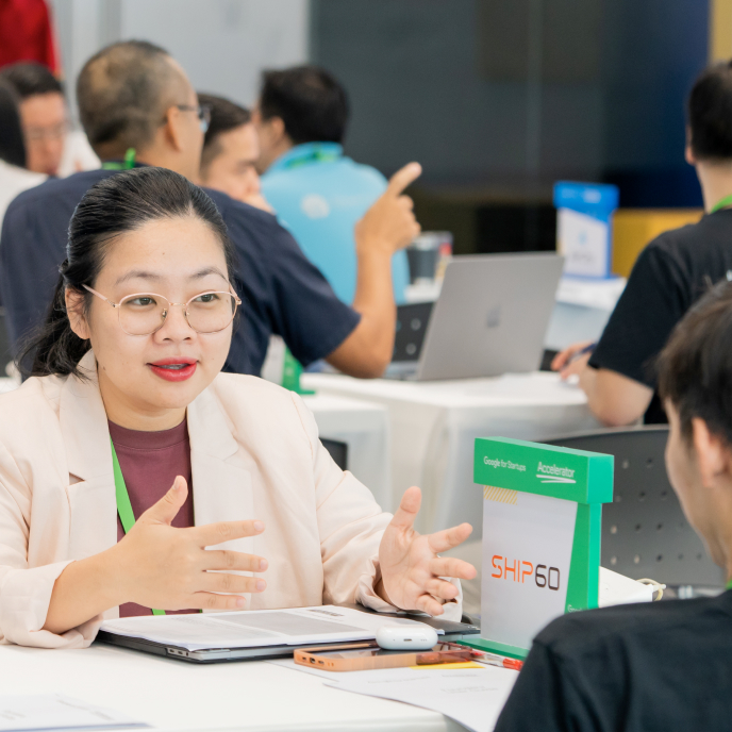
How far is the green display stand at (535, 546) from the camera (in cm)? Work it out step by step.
Edges: (523, 440), (523, 656)
True size ≈ 25.6 cm
Size in the image = 656 - 440 = 216 px
Focal length ≈ 2510 px
Distance = focal length · true size / size in the image = 2510 · 25.6 / 216 = 297.5 cm
